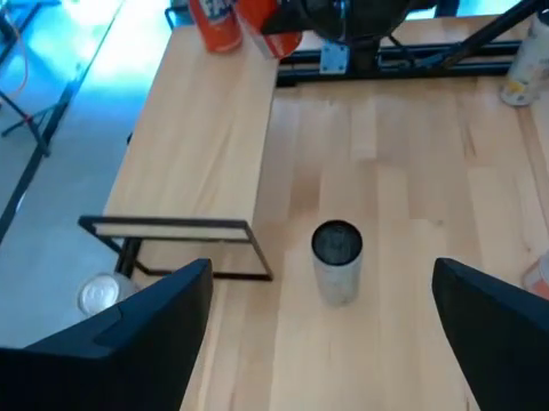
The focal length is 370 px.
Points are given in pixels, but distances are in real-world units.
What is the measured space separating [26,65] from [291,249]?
2.647m

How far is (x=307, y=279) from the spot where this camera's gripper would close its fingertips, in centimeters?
43.8

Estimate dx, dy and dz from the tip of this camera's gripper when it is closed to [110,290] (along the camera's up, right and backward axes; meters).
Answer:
(-0.082, -0.209, -0.335)

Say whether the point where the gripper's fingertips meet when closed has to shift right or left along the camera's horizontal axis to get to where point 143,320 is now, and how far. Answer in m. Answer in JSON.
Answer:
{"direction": "left", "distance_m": 0.037}

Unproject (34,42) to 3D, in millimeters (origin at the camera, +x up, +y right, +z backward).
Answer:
(1107, -1627, -2545)

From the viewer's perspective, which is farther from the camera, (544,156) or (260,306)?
(544,156)

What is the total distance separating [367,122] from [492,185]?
0.755ft

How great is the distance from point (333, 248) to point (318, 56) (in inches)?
19.55

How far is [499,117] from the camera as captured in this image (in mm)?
623

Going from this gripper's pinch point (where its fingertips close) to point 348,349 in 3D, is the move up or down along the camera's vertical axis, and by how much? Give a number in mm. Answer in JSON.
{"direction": "down", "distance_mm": 170}

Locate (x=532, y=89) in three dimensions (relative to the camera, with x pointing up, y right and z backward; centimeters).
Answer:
(19.1, 42.4, -59.3)

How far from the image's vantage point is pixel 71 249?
1645 mm

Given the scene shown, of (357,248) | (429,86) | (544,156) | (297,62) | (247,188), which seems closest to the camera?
(357,248)

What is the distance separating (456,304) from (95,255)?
1.738 meters

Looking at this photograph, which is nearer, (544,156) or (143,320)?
(143,320)

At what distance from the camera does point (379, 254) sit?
1.764 feet

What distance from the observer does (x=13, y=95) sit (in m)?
2.283

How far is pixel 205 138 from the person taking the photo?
0.508m

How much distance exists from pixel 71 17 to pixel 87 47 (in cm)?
43.1

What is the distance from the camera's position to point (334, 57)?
72.7 centimetres

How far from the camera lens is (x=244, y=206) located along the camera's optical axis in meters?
0.443

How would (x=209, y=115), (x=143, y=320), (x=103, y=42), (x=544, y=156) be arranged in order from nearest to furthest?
1. (x=143, y=320)
2. (x=209, y=115)
3. (x=544, y=156)
4. (x=103, y=42)

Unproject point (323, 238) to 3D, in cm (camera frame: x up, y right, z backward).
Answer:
(-3.5, 5.2, -39.8)

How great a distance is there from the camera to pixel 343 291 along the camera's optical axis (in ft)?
1.486

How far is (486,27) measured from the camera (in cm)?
60.3

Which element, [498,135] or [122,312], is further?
[498,135]

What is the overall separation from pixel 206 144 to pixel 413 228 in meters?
0.325
